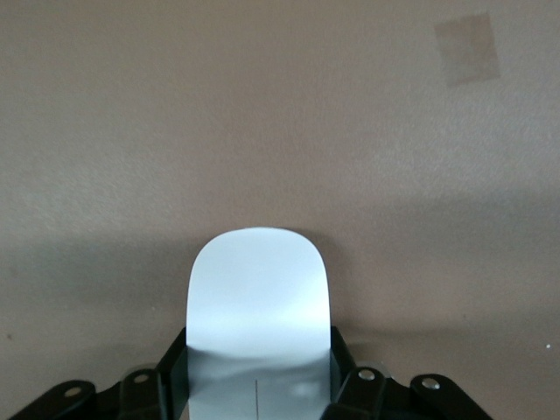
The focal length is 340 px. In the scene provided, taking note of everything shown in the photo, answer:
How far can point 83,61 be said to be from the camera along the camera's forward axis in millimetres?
154

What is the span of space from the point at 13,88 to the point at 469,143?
208 mm

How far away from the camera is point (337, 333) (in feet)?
0.477

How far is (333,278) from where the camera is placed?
152 millimetres

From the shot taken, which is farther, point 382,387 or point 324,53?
point 324,53

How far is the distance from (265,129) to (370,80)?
0.051 m

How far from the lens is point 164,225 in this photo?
15.5 cm

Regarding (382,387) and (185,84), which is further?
(185,84)

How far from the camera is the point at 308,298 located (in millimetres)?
142

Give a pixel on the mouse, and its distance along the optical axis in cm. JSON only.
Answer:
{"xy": [260, 289], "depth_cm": 14.3}

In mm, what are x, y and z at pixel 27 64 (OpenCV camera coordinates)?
(-118, -69, 155)

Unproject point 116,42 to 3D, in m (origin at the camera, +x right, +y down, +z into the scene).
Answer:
(-0.075, -0.078, 0.153)

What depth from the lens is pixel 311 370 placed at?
0.452 feet

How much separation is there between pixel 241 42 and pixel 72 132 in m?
0.088

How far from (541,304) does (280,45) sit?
0.161 meters

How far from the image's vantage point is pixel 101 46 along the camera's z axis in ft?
0.503

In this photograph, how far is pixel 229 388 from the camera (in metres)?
0.138
